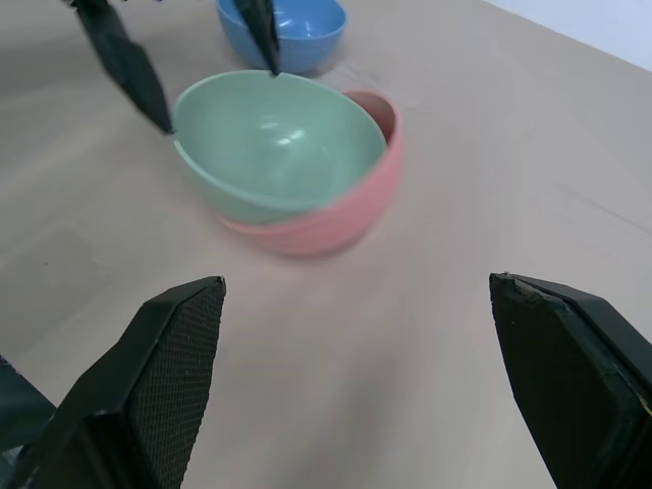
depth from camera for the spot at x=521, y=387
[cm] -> Approximately 8.2 centimetres.
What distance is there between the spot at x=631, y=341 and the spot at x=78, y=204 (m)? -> Close to 0.297 metres.
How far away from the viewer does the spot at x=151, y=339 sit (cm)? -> 6.6 centimetres or so.
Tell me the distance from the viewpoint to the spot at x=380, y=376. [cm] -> 22.6 centimetres or so.
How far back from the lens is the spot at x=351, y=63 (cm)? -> Around 44.0 centimetres.
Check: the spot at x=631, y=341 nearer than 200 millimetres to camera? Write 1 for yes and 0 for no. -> 1
